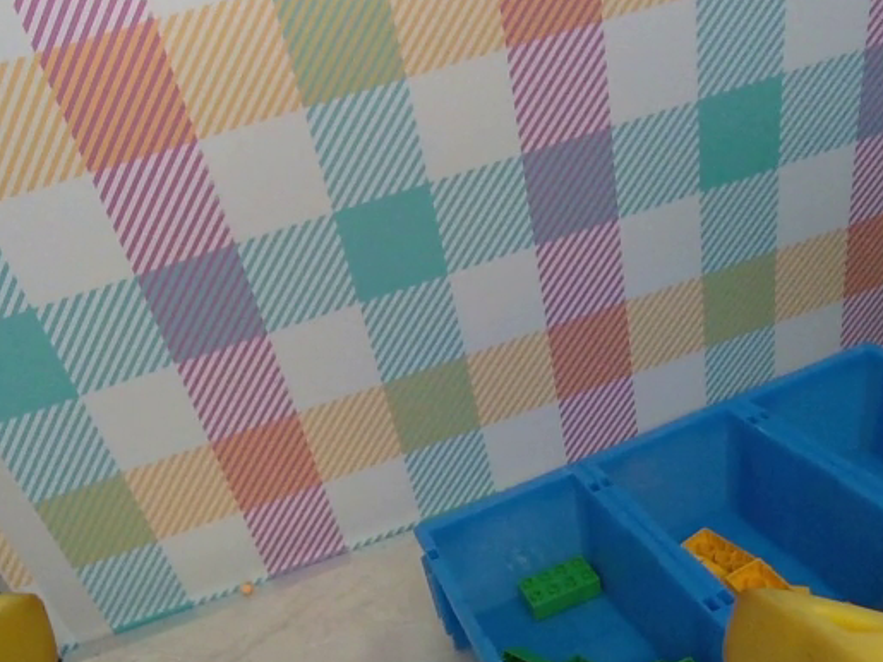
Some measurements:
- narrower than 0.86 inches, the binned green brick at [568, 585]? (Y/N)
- N
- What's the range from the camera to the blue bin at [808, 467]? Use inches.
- 20 inches
